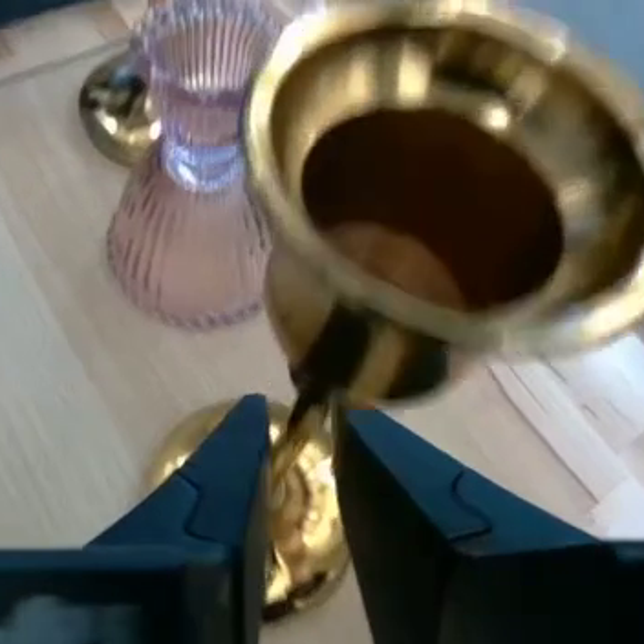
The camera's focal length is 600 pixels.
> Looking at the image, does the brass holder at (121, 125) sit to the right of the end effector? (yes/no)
No
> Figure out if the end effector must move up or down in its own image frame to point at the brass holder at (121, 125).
Up
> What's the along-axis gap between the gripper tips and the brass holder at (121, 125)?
About 15.1 centimetres
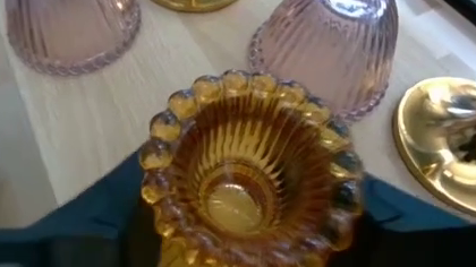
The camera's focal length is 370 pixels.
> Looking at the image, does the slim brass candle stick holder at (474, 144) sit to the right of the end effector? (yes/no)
Yes
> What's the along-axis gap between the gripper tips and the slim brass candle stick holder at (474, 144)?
About 3.5 centimetres
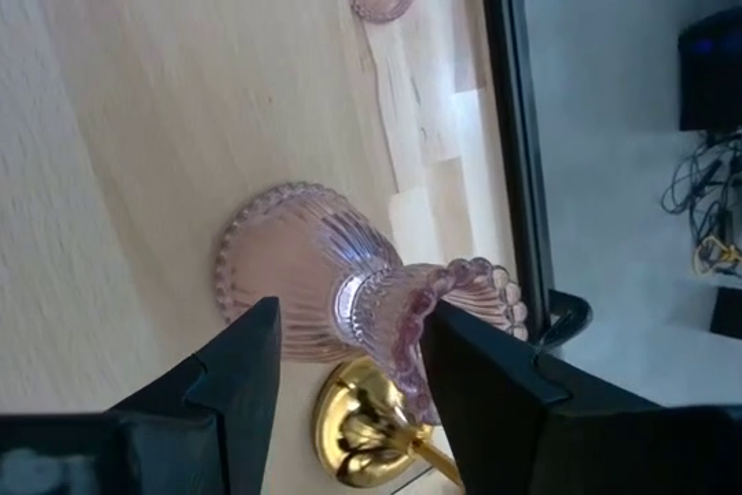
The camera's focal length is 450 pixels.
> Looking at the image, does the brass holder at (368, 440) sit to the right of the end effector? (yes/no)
Yes
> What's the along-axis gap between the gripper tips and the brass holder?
About 5.0 centimetres
